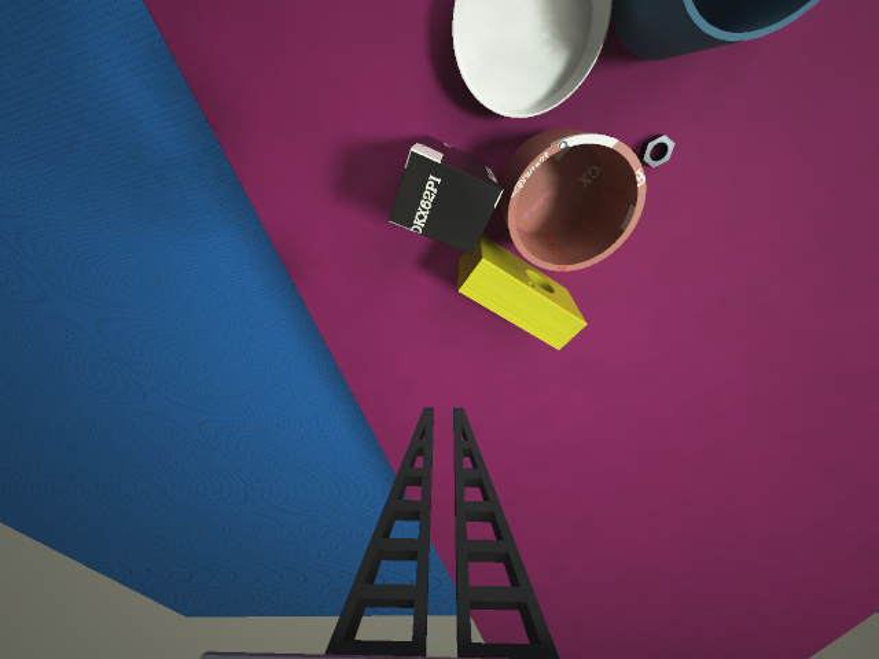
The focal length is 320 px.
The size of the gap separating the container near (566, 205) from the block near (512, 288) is 0.02 metres.
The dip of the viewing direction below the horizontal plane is 55°.
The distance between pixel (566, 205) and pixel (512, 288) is 0.09 metres.
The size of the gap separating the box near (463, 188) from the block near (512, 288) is 0.02 metres.
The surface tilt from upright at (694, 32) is 1°.
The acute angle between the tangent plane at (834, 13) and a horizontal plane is 0°.
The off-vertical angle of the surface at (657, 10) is 0°.
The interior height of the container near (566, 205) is 0.06 metres.
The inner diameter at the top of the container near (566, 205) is 0.08 metres.
